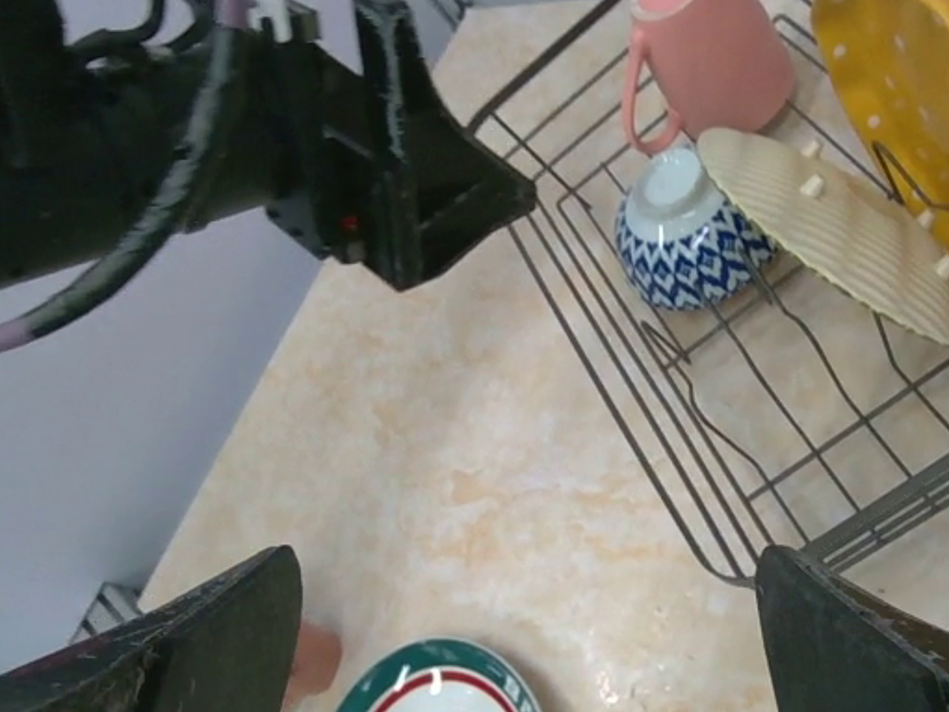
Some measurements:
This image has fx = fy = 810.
Q: Starting from the centre of the picture, which direction leads toward the mug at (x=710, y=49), left or right?
A: right
Q: Would you agree or disagree that, from the camera's view, the mug is not on the gripper's left?
A: agree
